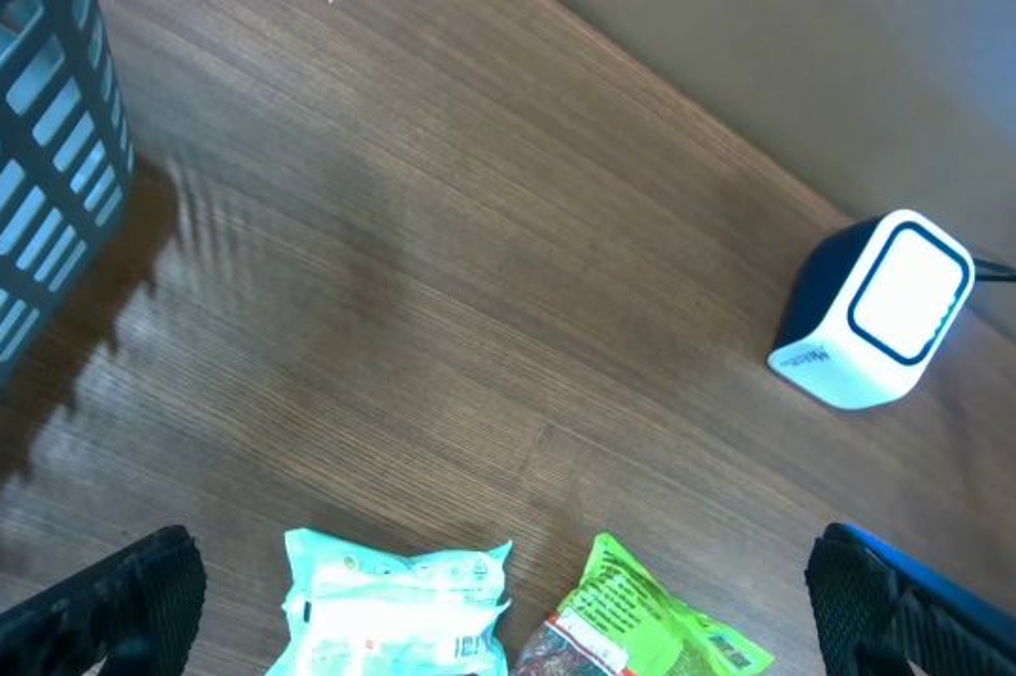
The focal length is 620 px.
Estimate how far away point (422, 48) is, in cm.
41.0
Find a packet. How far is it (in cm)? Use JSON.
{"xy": [391, 614], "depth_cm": 31.2}
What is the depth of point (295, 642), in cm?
30.3
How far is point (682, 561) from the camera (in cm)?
40.6
